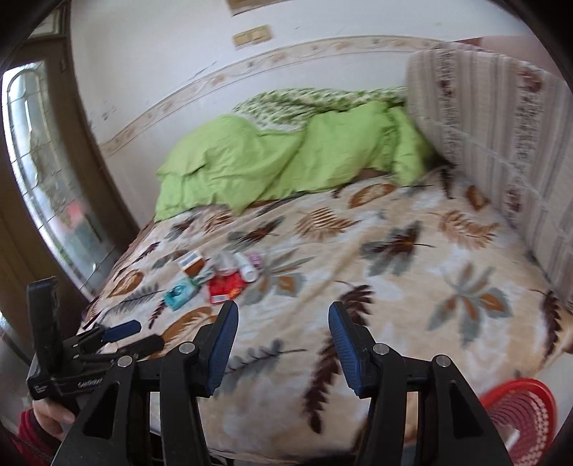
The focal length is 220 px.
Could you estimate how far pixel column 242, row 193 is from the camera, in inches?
Roughly 27.0 inches from the viewpoint.
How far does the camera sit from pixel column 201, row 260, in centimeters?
Its depth is about 39.1 centimeters.
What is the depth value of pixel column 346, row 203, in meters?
It's about 0.572 meters away.
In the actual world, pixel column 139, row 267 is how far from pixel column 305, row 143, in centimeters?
Just about 69.0 centimeters.
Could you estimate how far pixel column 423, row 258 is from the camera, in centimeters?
34.0 centimeters, roughly.
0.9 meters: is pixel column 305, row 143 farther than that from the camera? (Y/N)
N
